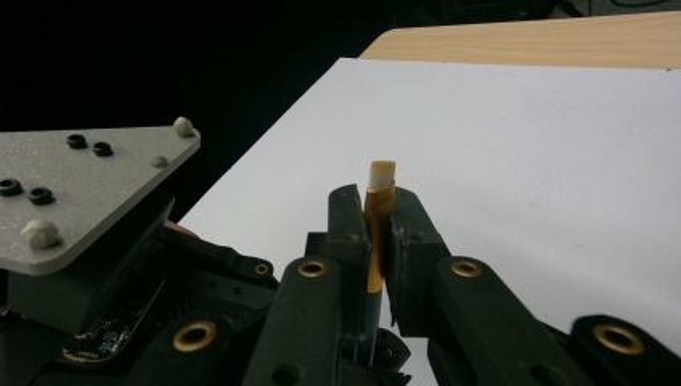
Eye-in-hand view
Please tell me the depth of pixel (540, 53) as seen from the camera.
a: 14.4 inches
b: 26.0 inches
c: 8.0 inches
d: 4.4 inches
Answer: a
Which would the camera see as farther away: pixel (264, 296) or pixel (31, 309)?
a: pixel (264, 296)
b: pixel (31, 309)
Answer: a
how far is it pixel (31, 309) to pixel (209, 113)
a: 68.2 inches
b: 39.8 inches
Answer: b
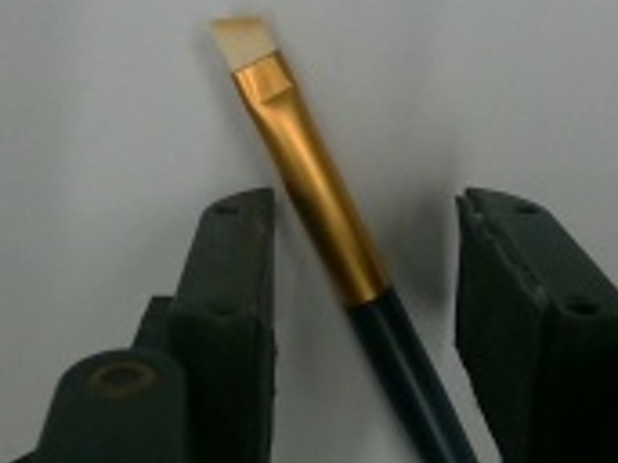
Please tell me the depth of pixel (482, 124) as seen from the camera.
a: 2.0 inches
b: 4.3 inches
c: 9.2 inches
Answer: b
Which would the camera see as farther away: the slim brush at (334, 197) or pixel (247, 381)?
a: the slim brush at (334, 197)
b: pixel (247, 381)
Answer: a
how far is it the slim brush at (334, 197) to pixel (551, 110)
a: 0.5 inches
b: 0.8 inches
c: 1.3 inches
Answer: c
